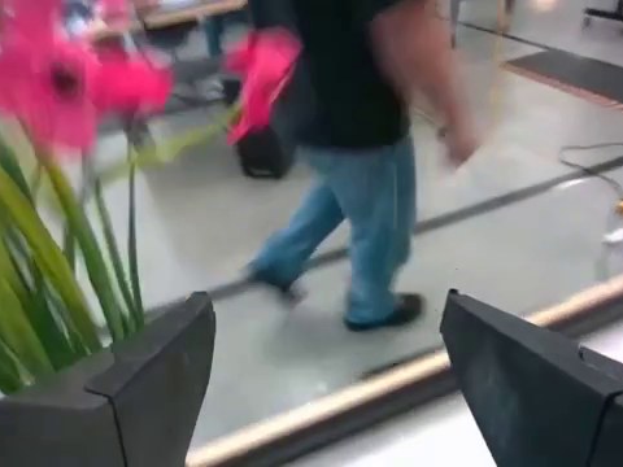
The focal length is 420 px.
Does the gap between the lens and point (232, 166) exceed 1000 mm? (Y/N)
Y
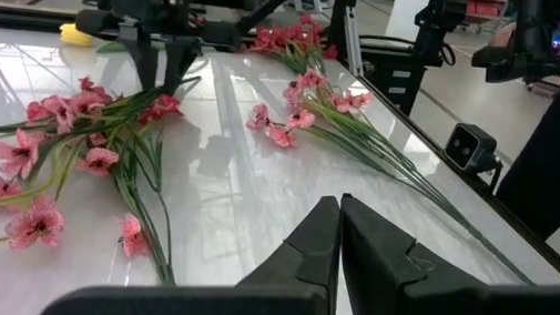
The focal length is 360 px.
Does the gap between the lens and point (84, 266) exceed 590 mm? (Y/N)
N
